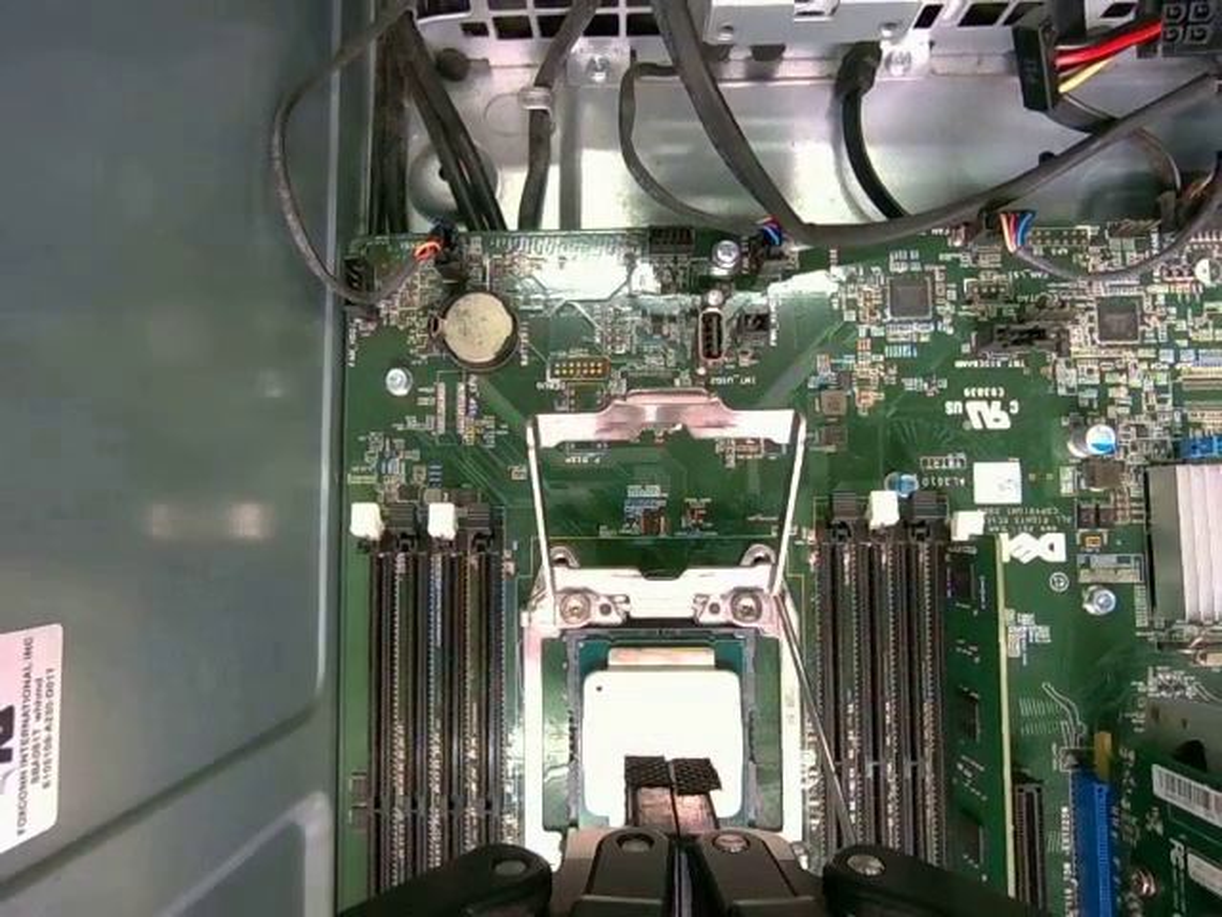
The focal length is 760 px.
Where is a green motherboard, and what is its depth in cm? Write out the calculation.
Position in the image: (923, 425)
Edge pixels: (341, 565), (1159, 574)
Size in pixels = sqrt((1159 - 341)^2 + (574 - 565)^2) = 818 px
Actual size ≈ 22.8 cm
Depth = focal length * actual size / size in pixels = 760 * 22.8 / 818 = 21.2 cm
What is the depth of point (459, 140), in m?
0.232
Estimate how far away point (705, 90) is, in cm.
15.6
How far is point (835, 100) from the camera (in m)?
0.233
